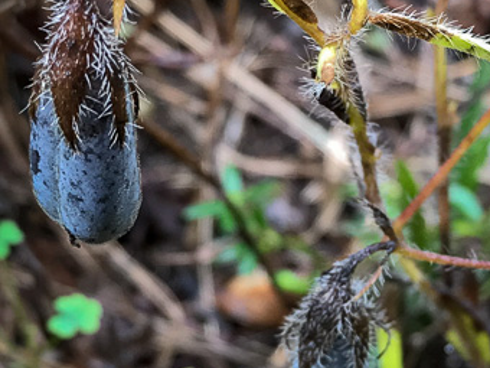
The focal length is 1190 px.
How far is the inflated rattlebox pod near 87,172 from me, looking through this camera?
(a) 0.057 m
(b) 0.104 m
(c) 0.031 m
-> (b)
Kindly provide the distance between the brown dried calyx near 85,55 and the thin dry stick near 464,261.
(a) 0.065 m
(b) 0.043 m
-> (b)
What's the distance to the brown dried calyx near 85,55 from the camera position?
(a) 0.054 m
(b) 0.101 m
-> (b)
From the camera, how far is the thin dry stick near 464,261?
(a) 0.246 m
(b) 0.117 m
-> (b)
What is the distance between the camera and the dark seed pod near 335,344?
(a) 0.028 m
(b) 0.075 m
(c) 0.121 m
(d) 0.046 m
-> (c)
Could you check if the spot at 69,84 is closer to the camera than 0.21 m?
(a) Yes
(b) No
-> (a)
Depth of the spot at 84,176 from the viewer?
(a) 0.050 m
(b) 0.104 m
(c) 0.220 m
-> (b)
